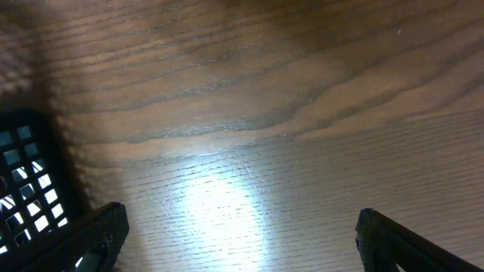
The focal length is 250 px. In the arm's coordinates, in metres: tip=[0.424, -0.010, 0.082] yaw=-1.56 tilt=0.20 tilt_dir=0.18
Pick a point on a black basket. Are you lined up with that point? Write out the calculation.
Black basket: pixel (39, 203)
Where the gripper would land: (244, 151)
Offset right in the image ≈ -0.140 m
Offset up in the image ≈ -0.029 m
Image right, in the arm's axes = (cos(yaw), sin(yaw)) = (cos(-1.56), sin(-1.56)) = (0.011, -1.000)
Image up, in the arm's axes = (-sin(yaw), cos(yaw)) = (1.000, 0.011)
Move = offset right · image right + offset up · image up = -0.140 · (0.011, -1.000) + (-0.029) · (1.000, 0.011) = (-0.031, 0.140) m
Goal = tip + move = (0.424, -0.010) + (-0.031, 0.140) = (0.393, 0.130) m
Distance to move = √((-0.031)² + 0.140²) = 0.143 m
Lined up (within 0.02 m)? 0.143 ≥ 0.02, so no
